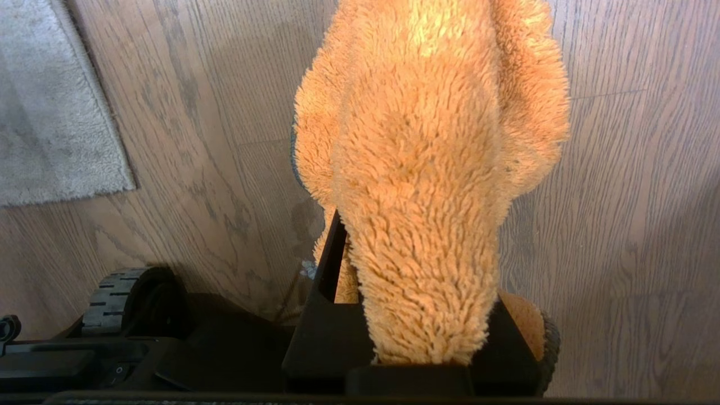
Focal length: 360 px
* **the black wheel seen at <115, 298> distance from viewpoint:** 438 mm.
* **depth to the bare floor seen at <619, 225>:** 515 mm.
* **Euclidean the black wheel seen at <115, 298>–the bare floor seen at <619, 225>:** 680 mm.
